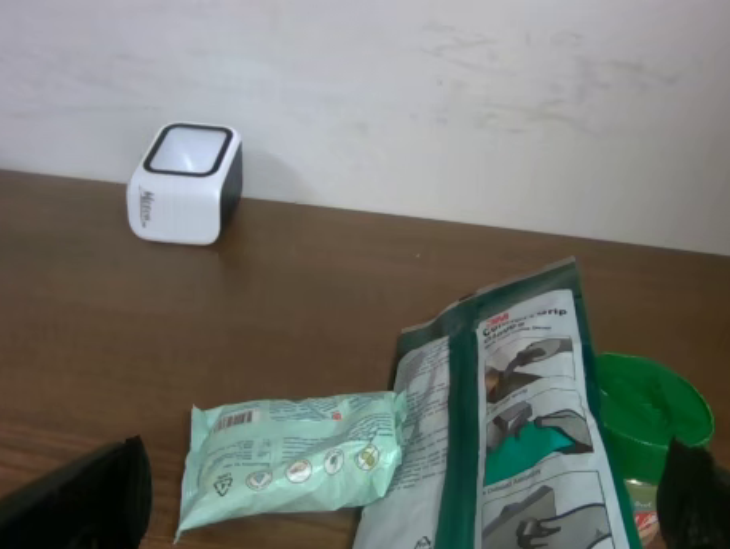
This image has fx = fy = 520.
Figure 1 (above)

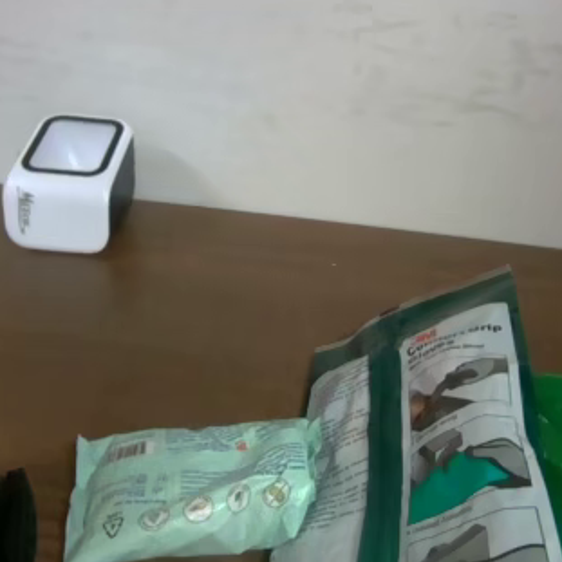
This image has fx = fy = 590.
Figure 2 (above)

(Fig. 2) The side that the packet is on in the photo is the right.
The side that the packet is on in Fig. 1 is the right.
